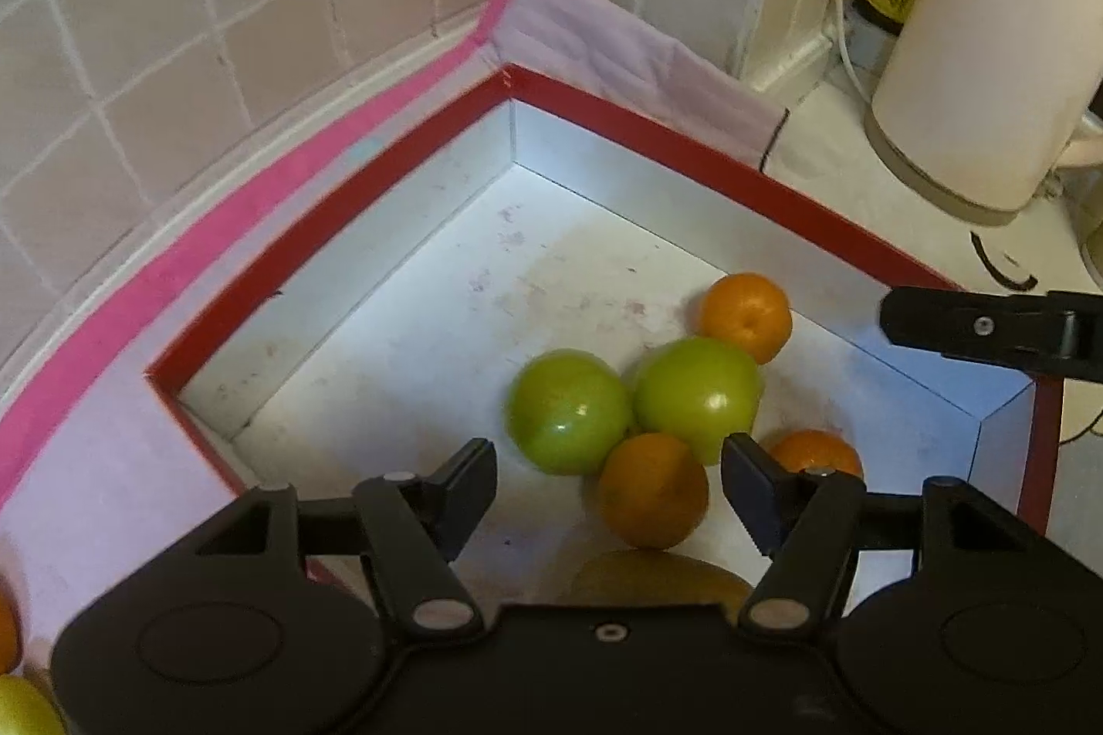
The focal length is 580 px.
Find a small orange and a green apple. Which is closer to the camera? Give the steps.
Small orange: pixel (742, 310), depth ≈ 23.9 cm
Green apple: pixel (699, 387), depth ≈ 20.5 cm
Compare the depths: 20.5 < 23.9
Closer to the camera: green apple
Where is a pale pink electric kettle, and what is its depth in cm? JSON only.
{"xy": [1025, 8], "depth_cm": 25.7}
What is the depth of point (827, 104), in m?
0.44
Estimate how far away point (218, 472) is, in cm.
14.2
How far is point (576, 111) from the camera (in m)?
0.27
